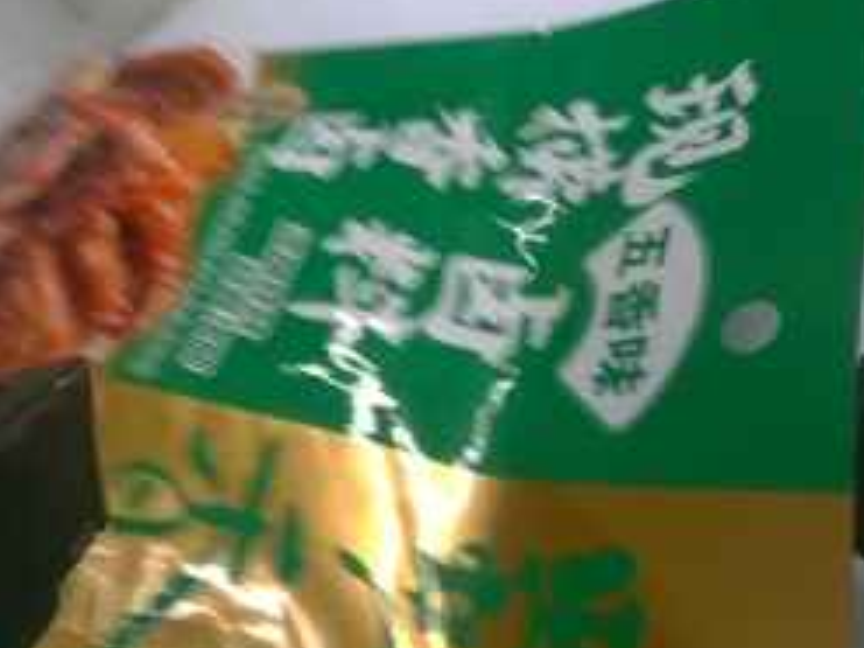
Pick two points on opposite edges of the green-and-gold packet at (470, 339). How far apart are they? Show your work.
Real span: about 12.7 cm
Edge pixels: (134, 339), (855, 339)
Span in the image = 855 - 134 = 721 px
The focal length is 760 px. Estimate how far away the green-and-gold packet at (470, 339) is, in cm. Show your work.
Distance = focal length * real span / span in the image = 760 * 12.7 / 721 = 13.4 cm
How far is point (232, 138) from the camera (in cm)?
18.2
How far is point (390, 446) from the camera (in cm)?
12.9
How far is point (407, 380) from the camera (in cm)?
13.4
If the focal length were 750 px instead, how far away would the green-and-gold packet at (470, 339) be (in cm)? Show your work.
Distance = focal length * real span / span in the image = 750 * 12.7 / 721 = 13.2 cm
